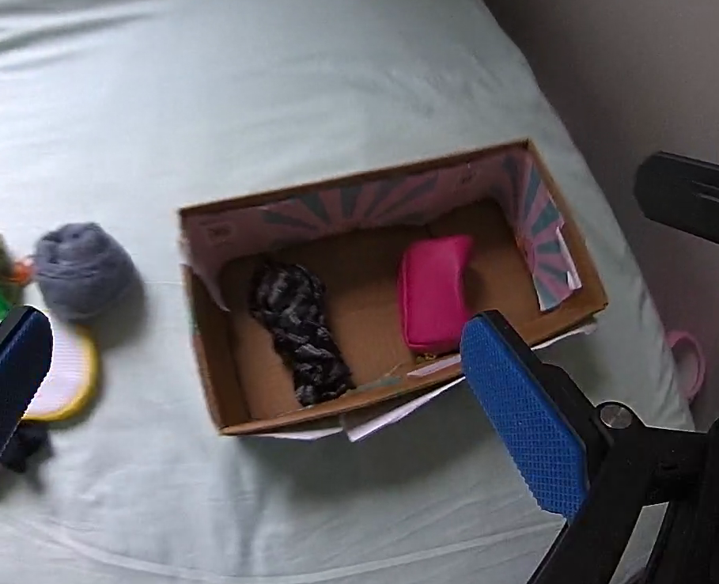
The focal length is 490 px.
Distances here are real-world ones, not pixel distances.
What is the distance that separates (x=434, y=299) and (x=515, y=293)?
0.349 feet

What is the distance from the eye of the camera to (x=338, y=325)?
0.435 m

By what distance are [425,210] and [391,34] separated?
0.923 feet

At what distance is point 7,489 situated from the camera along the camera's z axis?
34.4 cm

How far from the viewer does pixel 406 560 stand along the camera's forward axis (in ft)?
1.250

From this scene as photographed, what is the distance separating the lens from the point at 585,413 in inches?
3.31

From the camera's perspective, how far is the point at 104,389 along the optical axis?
39.6 cm

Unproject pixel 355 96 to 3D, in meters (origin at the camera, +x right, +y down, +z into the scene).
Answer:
(0.000, -0.222, 0.530)

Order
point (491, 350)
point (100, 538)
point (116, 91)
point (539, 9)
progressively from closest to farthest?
point (491, 350) → point (100, 538) → point (116, 91) → point (539, 9)

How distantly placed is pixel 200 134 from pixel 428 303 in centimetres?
30.6

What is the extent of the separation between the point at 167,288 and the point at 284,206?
0.150 meters

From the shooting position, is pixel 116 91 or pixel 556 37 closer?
pixel 116 91

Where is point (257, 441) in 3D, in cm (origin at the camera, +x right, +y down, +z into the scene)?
(-8.1, 13.1, 40.0)

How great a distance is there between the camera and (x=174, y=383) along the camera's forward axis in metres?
0.408

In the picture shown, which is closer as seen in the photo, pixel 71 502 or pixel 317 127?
pixel 71 502

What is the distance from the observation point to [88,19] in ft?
1.682

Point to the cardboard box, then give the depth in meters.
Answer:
(207, 323), 0.351 meters

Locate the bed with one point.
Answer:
[259,70]

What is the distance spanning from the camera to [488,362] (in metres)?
0.111
